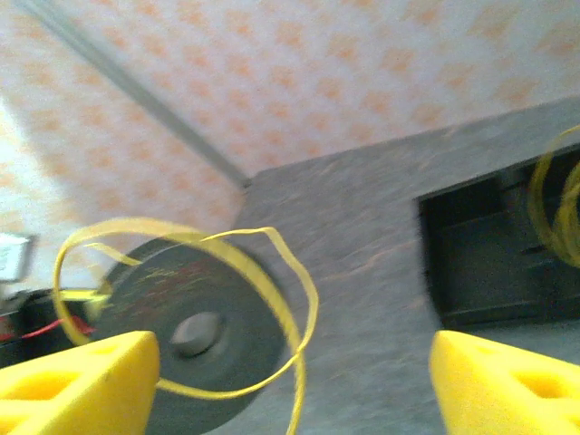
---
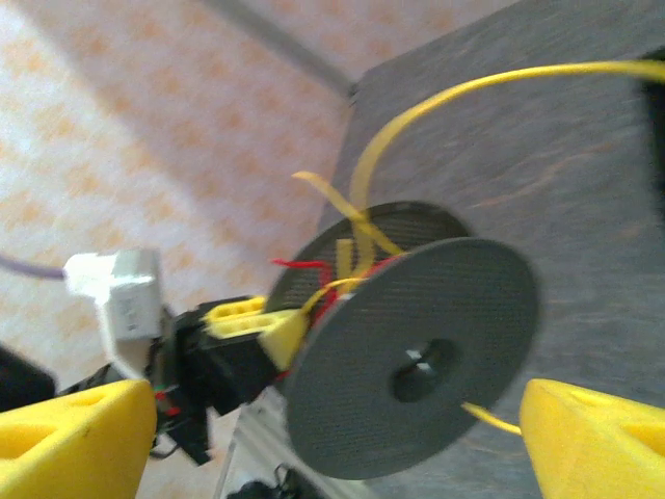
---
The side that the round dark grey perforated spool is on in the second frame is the right.
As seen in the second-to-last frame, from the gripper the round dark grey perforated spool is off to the left.
